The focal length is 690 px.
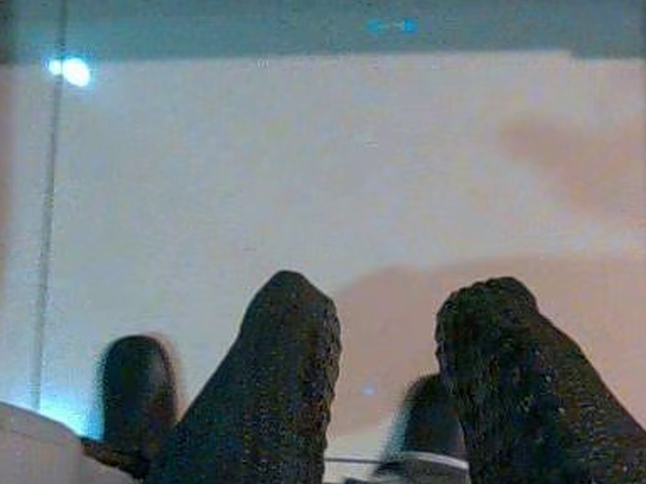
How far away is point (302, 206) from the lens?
0.644 m

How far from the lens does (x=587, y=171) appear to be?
1.967 ft

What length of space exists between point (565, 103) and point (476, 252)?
0.156 metres

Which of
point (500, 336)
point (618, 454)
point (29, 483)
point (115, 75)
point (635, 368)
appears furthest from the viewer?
point (115, 75)

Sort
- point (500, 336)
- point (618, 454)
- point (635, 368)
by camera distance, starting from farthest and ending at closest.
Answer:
point (635, 368) → point (500, 336) → point (618, 454)

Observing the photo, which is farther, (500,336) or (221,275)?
(221,275)

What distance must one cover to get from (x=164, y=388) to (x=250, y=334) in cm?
58.1

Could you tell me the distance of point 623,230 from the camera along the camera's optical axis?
589mm

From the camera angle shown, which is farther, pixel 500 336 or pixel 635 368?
pixel 635 368

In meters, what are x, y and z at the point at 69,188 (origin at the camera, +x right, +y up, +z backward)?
(-0.250, 0.054, -0.689)

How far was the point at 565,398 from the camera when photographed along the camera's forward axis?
6.7cm

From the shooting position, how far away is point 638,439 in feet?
0.212

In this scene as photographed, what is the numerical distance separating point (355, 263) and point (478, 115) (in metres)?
0.176

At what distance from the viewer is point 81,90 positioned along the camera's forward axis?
69.7cm

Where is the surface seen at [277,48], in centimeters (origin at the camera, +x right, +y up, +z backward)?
(-4.3, 18.7, -66.3)

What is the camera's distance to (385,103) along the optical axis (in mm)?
638

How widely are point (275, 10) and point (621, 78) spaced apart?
32.8 centimetres

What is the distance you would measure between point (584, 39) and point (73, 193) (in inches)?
19.98

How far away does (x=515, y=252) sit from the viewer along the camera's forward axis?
0.603m

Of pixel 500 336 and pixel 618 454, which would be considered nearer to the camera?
pixel 618 454

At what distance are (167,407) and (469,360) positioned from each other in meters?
0.589

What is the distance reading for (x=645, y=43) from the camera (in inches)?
23.66

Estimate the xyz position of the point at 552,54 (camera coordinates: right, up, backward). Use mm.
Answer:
(209, 170, -615)
